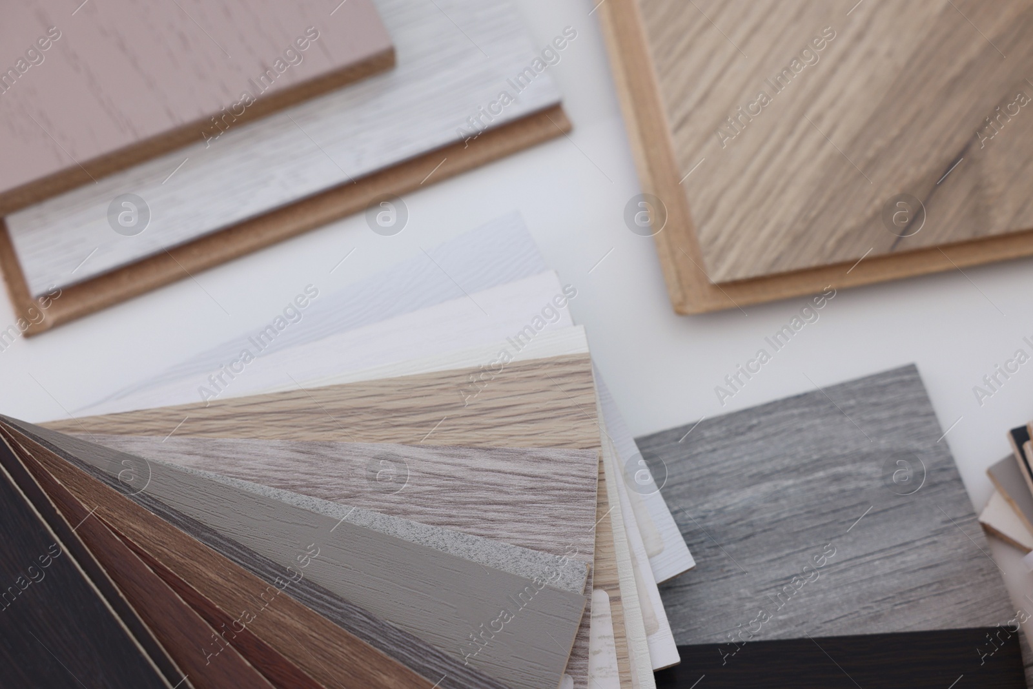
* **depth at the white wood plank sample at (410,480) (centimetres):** 22.0
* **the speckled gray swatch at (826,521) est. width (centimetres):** 8.6
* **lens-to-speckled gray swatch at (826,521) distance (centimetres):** 26.6
